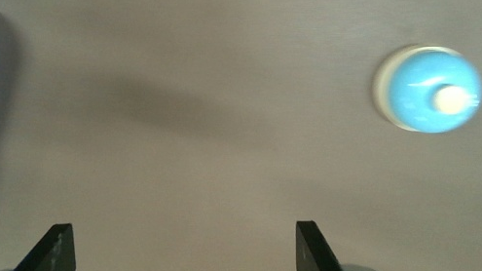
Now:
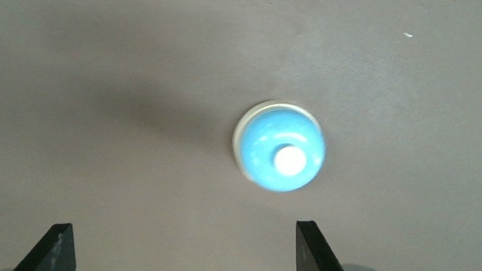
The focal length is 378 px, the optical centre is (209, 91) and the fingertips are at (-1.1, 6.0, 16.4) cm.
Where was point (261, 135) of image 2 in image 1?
[411, 81]
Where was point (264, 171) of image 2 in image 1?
[422, 114]
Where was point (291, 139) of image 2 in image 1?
[447, 79]
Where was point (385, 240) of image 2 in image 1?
out of view
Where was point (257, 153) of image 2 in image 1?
[411, 98]
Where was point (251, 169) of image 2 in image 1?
[406, 115]
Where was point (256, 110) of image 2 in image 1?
[396, 58]
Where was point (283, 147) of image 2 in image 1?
[441, 88]
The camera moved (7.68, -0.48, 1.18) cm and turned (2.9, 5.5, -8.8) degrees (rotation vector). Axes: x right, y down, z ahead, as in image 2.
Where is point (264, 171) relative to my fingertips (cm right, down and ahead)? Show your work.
In image 1: (422, 114)
Lens distortion: small
With the camera's turn undone = (422, 114) rotated by (-2.9, -5.5, 8.8) degrees = (371, 160)
Disparity in x = 371 - 264 = 107 px
Pixels from centre = 371 - 209 = 162 px
Depth = (focal length * move right - pixels from centre * move ahead) / disparity = (378 * 7.68 - 162 * 1.18) / 107 = (2903.04 - 191.16) / 107 = 2711.88 / 107 = 25.3 cm
Right of the camera = (x - centre x) * depth / focal length = (264 - 209) * 25.3 / 378 = 3.7 cm
Down from the camera = (y - centre y) * depth / focal length = (171 - 91) * 25.3 / 378 = 5.4 cm
Offset = (right, down, depth) - fingertips = (3.7, 5.4, 25.3) - (-1.1, 6.0, 16.4) = (4.8, -0.6, 8.9) cm
Between the fingers? no
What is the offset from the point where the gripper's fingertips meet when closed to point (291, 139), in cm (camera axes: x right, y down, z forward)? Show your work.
In image 1: (447, 79)
Lens distortion: small
With the camera's turn undone = (447, 79) rotated by (-2.9, -5.5, 8.8) degrees = (397, 130)
Disparity in x = 397 - 291 = 106 px
Pixels from centre = 397 - 209 = 188 px
Depth = (focal length * move right - pixels from centre * move ahead) / disparity = (378 * 7.68 - 188 * 1.18) / 106 = (2903.04 - 221.84) / 106 = 2681.2 / 106 = 25.3 cm
Right of the camera = (x - centre x) * depth / focal length = (291 - 209) * 25.3 / 378 = 5.5 cm
Down from the camera = (y - centre y) * depth / focal length = (139 - 91) * 25.3 / 378 = 3.2 cm
Offset = (right, down, depth) - fingertips = (5.5, 3.2, 25.3) - (-1.1, 6.0, 16.4) = (6.6, -2.8, 8.9) cm
Between the fingers? no
